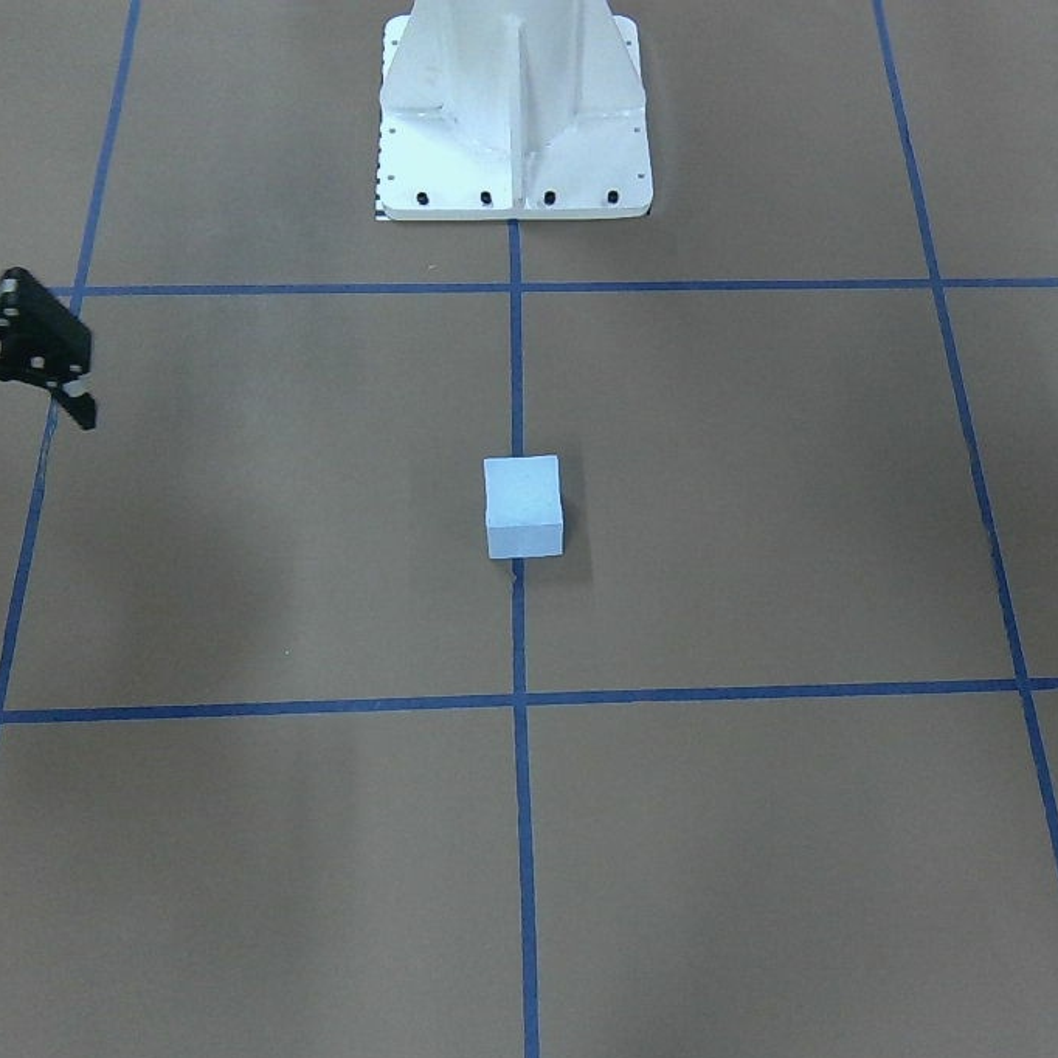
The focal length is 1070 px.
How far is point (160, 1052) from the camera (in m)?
0.721
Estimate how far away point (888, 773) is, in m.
0.822
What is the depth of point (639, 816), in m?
0.802
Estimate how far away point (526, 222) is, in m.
1.027
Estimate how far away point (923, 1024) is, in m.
0.752
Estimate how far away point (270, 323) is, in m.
0.968
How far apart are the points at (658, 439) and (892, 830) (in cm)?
37.6
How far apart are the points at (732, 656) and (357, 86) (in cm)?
70.0
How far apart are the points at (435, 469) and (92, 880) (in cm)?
40.8
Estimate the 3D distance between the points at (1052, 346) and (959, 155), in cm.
23.3
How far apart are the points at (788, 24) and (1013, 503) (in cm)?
59.9
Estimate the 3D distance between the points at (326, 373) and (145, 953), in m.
0.490
